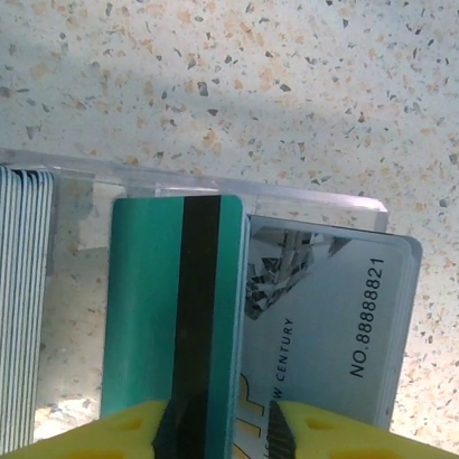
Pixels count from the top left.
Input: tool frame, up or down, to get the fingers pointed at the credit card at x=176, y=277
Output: up
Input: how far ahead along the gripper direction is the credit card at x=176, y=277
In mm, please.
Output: 14
